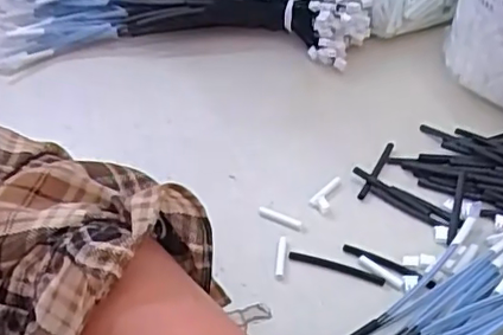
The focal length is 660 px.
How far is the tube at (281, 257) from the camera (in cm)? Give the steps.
Edges: (285, 236), (278, 280)
Actual span ≈ 2.2 cm
Span in the image = √((285 − 278)² + (280 − 236)²) = 45 px
Depth = focal length × actual span ÷ span in the image = 660 × 2.2 ÷ 45 = 32.3 cm
